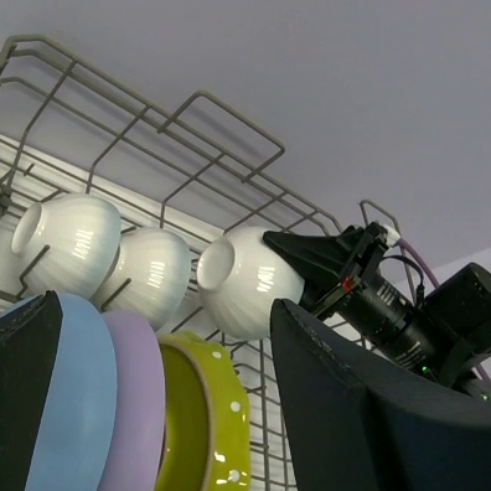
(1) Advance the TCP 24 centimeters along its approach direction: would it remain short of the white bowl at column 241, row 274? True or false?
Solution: False.
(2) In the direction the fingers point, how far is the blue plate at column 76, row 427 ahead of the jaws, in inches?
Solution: Around 0.3 inches.
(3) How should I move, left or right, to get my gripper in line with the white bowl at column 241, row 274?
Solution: Right.
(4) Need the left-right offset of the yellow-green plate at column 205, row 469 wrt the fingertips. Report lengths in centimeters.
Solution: Right by 2.0 centimeters.
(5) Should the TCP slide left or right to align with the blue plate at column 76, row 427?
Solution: Left.
